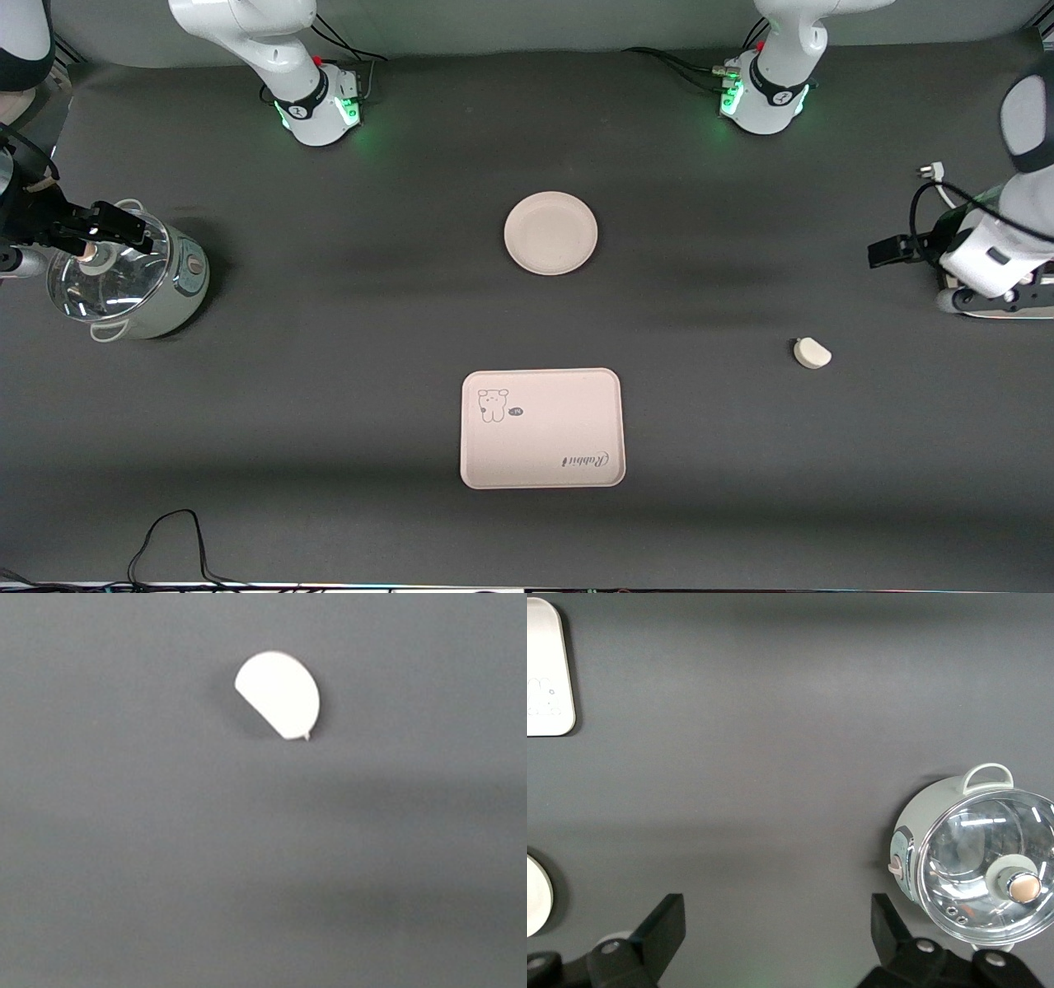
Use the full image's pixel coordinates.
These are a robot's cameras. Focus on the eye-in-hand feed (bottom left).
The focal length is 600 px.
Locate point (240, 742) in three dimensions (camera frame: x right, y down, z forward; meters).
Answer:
(-0.017, -0.035, 0.460)

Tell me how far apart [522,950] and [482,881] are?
0.074m

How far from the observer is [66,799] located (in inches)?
18.85

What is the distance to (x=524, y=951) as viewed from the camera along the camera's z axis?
491mm

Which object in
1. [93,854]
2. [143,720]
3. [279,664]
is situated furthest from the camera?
[93,854]

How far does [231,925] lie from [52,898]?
0.153 m

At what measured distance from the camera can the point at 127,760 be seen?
18.43 inches

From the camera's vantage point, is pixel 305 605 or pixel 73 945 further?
pixel 73 945

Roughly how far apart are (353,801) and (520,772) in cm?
12.7

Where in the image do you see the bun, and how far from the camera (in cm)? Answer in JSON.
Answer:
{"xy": [281, 693], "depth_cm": 42.3}

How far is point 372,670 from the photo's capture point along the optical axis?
1.448ft

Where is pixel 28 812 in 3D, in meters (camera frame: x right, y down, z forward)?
(-0.187, 0.018, 0.482)

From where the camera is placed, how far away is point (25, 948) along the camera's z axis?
0.515 m

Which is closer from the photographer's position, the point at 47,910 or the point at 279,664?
the point at 279,664

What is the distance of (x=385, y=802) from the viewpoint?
0.465 m

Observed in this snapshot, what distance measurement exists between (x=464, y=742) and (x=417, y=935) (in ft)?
0.540

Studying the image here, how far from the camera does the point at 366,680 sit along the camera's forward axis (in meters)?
0.443

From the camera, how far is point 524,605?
0.424 metres
